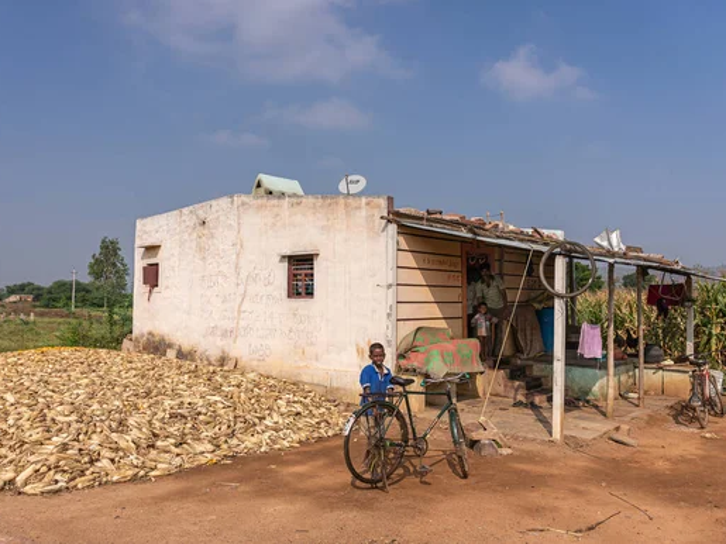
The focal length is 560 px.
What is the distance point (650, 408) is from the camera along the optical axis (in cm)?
934

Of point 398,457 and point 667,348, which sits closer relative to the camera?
point 398,457

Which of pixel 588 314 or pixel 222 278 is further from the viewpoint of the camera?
pixel 588 314

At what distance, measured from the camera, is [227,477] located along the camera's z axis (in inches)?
222

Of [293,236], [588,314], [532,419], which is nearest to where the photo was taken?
[532,419]

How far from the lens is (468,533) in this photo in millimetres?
4191

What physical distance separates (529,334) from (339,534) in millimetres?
7805

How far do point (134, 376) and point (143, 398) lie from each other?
58.4 inches

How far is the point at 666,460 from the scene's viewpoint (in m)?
6.44

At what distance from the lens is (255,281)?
33.2 ft

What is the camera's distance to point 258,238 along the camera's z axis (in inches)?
399

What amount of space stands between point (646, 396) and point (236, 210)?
8.30m

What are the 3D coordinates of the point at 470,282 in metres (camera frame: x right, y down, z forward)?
(2.02, 0.20, 10.77)

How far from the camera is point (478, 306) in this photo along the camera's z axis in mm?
10353

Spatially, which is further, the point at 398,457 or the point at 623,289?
the point at 623,289

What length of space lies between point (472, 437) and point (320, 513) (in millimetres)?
2524

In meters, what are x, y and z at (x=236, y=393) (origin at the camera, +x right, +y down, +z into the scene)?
(-1.87, 1.79, 8.24)

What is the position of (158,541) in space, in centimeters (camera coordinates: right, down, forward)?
(-149, 196, 406)

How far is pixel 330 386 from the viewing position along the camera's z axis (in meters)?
9.06

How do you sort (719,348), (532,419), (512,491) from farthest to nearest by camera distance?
1. (719,348)
2. (532,419)
3. (512,491)

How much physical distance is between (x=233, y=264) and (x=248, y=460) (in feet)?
16.0

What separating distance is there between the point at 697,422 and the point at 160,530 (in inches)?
305

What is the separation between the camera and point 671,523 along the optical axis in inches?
177
